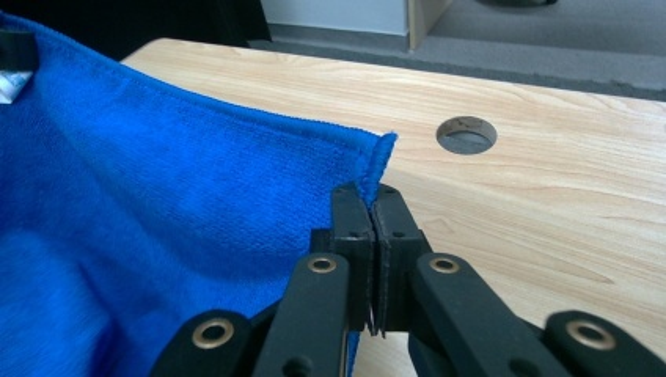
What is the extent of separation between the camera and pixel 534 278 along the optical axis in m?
0.21

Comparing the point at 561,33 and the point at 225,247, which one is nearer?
the point at 225,247

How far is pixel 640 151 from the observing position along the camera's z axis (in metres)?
0.25

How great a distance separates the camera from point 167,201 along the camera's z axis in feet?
0.62

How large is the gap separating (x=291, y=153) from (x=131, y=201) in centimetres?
11.8

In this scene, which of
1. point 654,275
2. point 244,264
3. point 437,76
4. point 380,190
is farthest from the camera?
point 437,76

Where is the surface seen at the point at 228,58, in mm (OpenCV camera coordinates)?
(-148, -184, 484)

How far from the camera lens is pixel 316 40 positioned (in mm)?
1705

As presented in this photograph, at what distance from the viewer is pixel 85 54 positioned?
20.8cm

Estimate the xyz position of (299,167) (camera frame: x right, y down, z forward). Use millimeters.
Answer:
(-15, -9, 152)

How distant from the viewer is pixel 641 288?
0.632 feet

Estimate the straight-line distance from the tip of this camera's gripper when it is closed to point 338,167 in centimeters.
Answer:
2.8

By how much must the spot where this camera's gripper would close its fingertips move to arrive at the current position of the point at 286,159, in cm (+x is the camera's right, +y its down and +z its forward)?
(-3.0, -2.0, 4.5)

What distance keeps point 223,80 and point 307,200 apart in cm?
35.3

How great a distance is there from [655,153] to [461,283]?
284 mm

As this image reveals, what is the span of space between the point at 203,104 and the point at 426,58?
141.7 centimetres

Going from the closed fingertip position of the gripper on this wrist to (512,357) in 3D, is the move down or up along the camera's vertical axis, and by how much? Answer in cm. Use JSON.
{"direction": "down", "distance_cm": 1.7}

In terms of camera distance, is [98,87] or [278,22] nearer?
[98,87]

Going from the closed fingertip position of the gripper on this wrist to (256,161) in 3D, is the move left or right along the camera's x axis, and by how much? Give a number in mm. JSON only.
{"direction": "left", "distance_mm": 46}

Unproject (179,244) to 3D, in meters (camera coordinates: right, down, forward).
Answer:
(-0.088, 0.032, 0.196)

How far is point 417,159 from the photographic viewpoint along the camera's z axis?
0.29 meters

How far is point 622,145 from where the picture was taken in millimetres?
258

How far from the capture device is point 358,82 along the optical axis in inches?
15.00

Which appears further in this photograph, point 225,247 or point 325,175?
point 225,247

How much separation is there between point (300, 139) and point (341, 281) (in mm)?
96

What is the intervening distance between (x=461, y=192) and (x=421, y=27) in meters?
1.45

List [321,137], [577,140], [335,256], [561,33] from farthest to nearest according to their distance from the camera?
1. [561,33]
2. [577,140]
3. [321,137]
4. [335,256]
